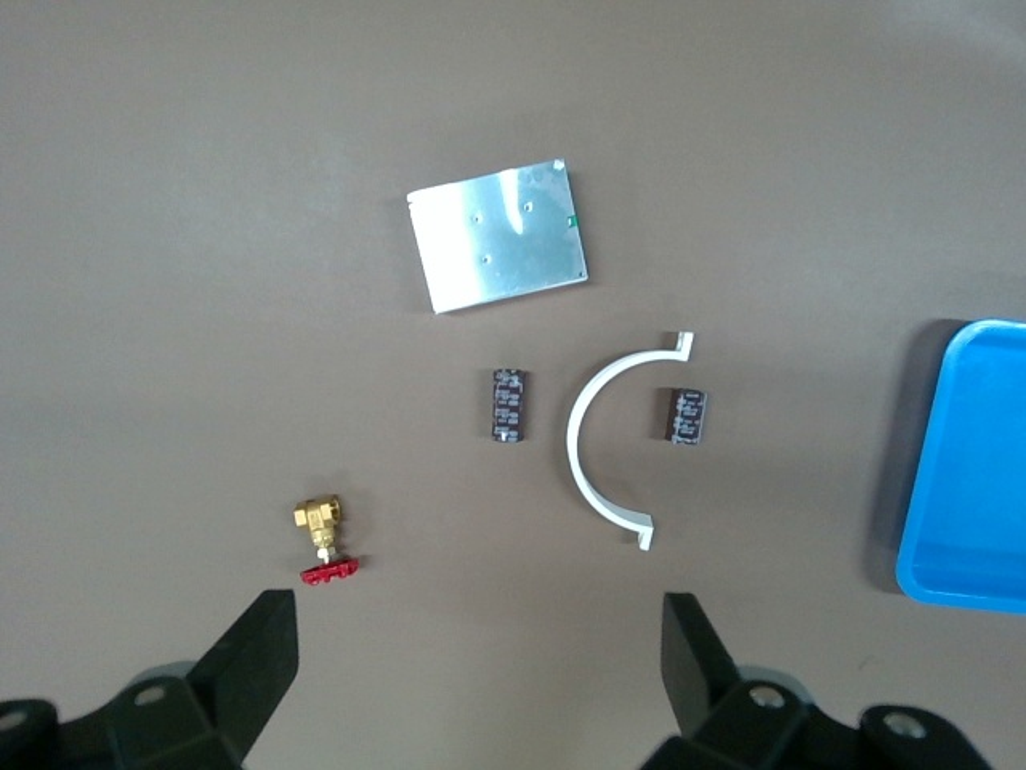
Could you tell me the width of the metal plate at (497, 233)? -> roughly 5.1 inches
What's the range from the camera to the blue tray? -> roughly 23.2 inches
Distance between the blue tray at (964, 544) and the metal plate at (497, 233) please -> roughly 20.8 inches
